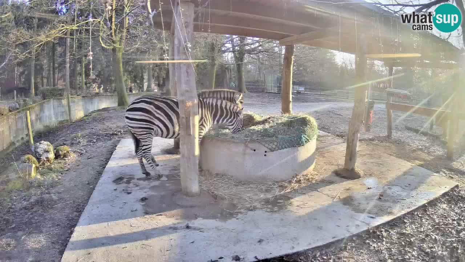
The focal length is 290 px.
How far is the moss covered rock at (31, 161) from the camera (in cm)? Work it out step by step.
Edges: (21, 159), (38, 164)
Actual size ≈ 39.5 cm
Apparent size = sqrt((38 - 21)^2 + (164 - 159)^2) = 18 px
Distance = focal length * actual size / apparent size = 290 * 39.5 / 18 = 636.4 cm
